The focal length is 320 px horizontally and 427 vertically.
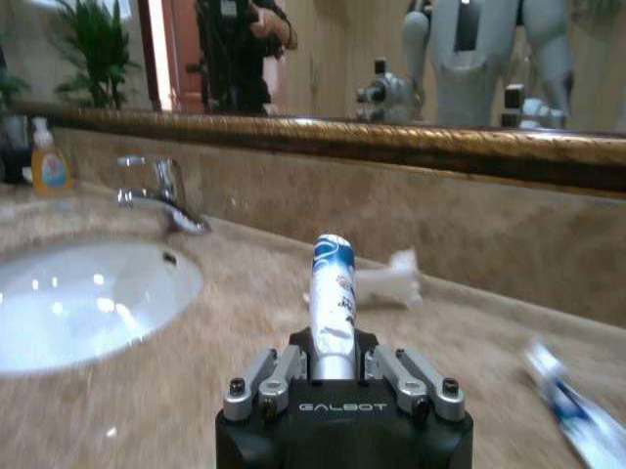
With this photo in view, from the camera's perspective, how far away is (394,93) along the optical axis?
1.213 m

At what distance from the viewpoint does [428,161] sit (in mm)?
461

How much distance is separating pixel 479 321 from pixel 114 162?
94.6cm

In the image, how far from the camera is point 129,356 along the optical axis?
365 mm

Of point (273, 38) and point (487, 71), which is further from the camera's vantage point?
point (273, 38)

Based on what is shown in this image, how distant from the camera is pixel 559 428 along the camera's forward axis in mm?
278

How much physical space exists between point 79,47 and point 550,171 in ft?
4.810

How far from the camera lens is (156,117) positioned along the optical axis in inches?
29.66

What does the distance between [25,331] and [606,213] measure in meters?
0.779

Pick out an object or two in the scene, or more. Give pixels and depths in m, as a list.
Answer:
- white-and-blue mini tube (333,293): 0.223 m

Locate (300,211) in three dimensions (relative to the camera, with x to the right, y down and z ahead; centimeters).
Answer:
(-2.9, -4.0, 58.6)

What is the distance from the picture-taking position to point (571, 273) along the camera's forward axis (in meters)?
0.393

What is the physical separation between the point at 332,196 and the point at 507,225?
264 mm

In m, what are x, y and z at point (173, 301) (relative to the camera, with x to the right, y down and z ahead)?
(-0.222, 0.071, 0.493)

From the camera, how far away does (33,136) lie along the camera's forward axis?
0.920 metres

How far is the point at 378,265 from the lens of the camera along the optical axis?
20.43 inches

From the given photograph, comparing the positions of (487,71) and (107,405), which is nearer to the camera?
(107,405)

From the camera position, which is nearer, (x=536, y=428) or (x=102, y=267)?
(x=536, y=428)
